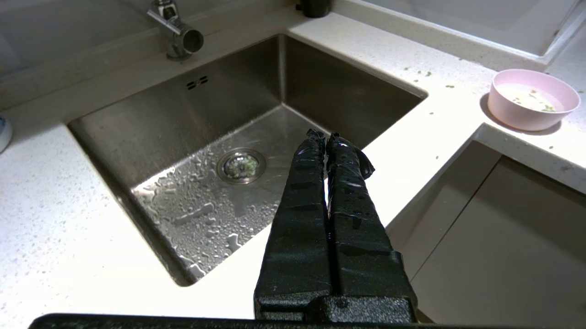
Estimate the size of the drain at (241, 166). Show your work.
Real size ~ 11.6 cm
Edge pixels: (217, 166), (265, 166)
Size in the image = 265 - 217 = 48 px
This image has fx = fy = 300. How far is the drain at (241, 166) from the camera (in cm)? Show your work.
Distance from the camera = focal length * real size / size in the image = 300 * 11.6 / 48 = 72.5 cm
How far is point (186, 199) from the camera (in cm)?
65.7
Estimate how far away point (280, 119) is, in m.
0.832
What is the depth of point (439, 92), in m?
0.548
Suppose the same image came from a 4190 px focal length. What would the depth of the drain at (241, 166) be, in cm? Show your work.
Distance from the camera = focal length * real size / size in the image = 4190 * 11.6 / 48 = 1012.6 cm
